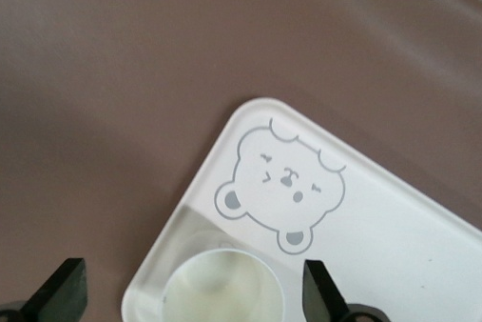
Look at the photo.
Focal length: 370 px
The gripper should point straight at the tray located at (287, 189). How far must it move in each in-plane direction? Tell me briefly. -> The offset is 2.7 inches right and 0.3 inches up.
By how much, and which way, is the white plastic cup off to the side of the gripper? Tell me briefly. -> I'd say 0.5 inches right.
With 8.6 inches more along my pointing direction, would I still be short of the white plastic cup? -> No.
distance camera the tray
Tell me briefly. -> Maybe 12.2 inches.
